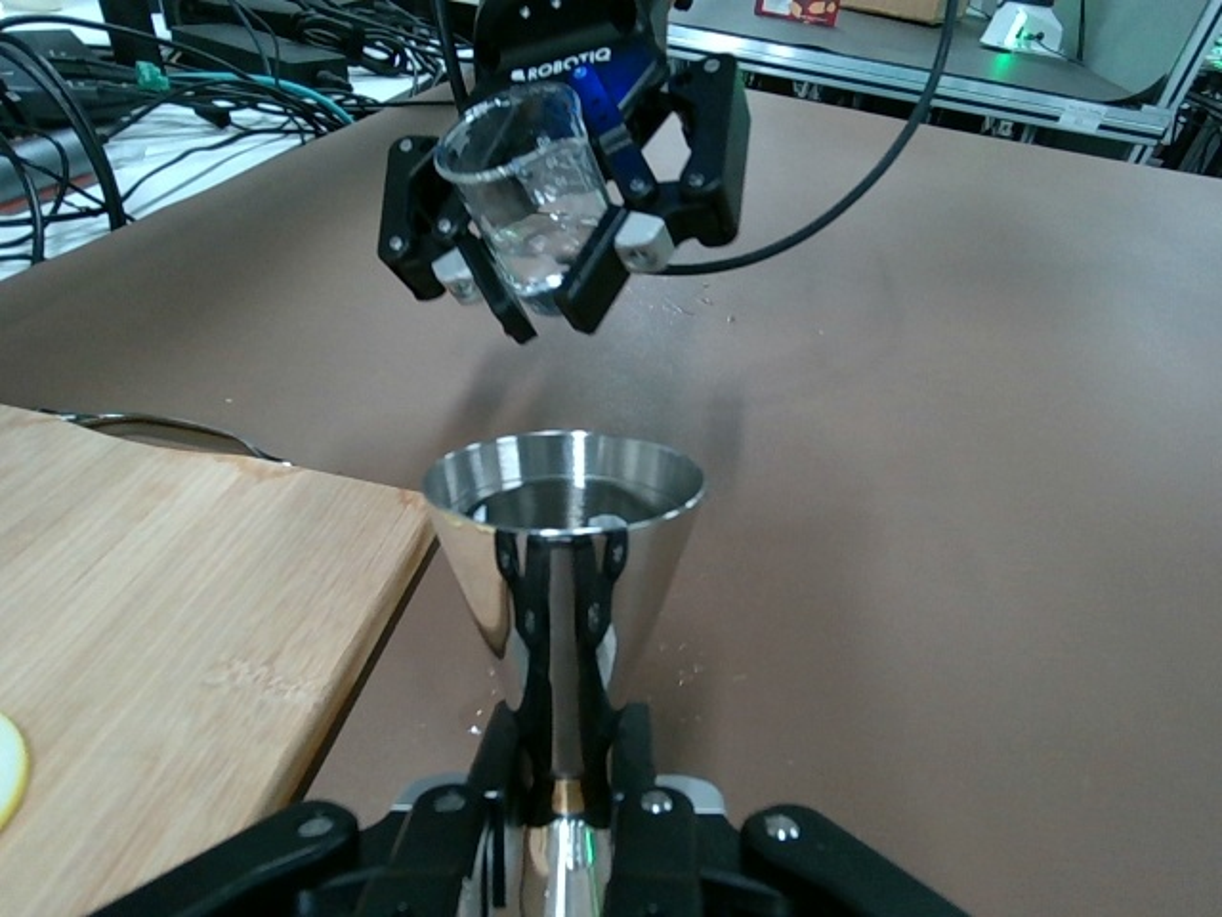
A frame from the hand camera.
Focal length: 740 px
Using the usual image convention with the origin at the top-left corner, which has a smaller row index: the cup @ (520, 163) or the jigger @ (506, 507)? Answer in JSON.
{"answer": "the cup"}

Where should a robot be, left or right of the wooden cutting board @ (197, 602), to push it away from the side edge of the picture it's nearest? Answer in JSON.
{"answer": "left"}

